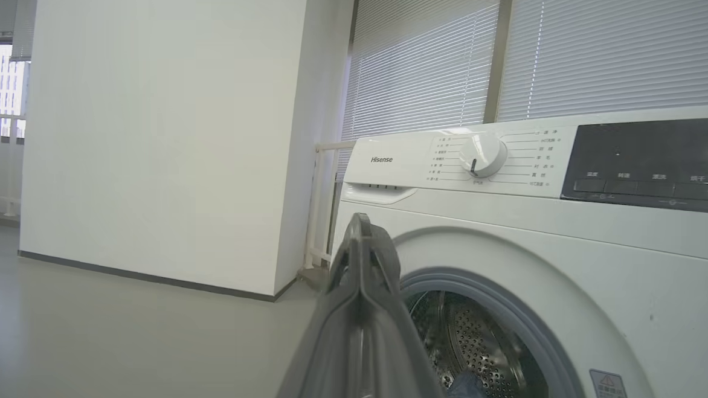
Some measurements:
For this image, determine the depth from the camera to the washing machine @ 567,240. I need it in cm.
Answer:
27.3 cm
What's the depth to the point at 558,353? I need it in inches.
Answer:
11.4 in
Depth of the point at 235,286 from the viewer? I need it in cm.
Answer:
162.3 cm
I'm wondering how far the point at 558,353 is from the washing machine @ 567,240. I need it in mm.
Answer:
113 mm
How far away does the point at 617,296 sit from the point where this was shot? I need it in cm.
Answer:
24.4 cm
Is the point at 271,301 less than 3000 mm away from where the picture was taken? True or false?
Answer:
true
